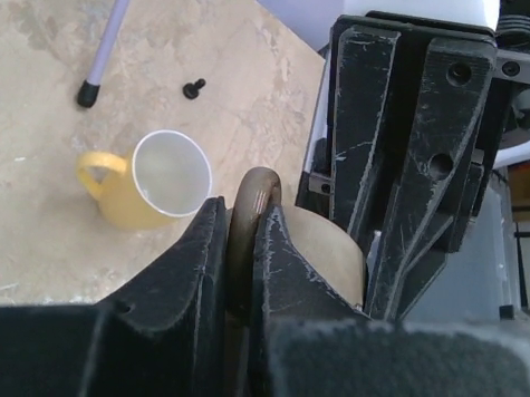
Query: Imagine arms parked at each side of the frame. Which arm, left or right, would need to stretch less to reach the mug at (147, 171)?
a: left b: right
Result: a
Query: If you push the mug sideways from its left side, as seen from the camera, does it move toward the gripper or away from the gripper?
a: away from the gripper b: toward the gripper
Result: b
